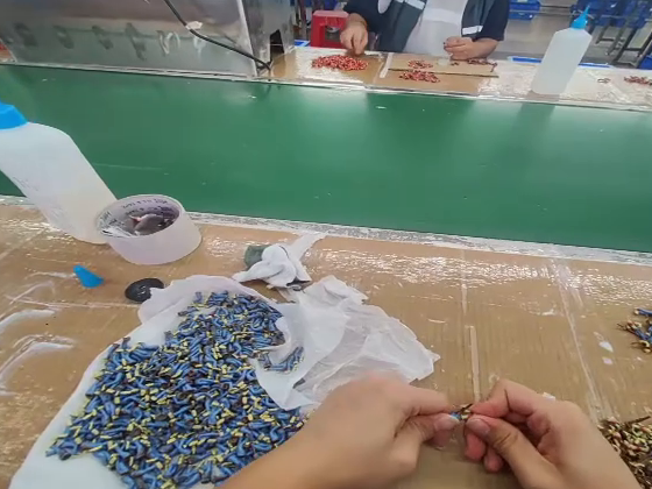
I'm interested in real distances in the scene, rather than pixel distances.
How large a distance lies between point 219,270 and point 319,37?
183.49 inches

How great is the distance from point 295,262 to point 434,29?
4.382 ft

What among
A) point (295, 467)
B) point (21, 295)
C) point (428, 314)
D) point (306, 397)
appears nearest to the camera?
point (295, 467)

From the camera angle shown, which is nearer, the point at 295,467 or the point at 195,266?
the point at 295,467

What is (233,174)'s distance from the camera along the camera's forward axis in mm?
982

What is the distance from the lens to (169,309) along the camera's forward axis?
368 millimetres

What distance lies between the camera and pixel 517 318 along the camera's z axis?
0.34 m

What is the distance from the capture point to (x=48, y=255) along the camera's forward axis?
480mm

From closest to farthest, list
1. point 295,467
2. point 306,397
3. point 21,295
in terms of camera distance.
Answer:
point 295,467 < point 306,397 < point 21,295

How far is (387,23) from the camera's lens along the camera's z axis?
1.28 m

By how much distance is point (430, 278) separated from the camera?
389 millimetres

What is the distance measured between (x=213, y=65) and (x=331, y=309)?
1.01m

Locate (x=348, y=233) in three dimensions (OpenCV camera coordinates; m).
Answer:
(0.030, -0.018, 0.467)

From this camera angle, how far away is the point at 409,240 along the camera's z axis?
17.60 inches

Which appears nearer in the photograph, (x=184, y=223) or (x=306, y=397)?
(x=306, y=397)

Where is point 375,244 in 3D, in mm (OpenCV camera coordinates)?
(61, 0, 442)

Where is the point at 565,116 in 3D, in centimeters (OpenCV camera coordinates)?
(56.9, -40.2, 82.4)

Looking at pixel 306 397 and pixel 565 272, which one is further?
pixel 565 272

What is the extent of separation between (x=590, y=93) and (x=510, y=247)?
81.1 cm

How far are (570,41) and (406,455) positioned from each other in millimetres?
1041

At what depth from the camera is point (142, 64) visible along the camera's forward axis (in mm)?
1077

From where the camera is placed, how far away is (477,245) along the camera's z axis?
16.98 inches

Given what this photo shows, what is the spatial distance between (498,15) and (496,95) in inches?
23.60
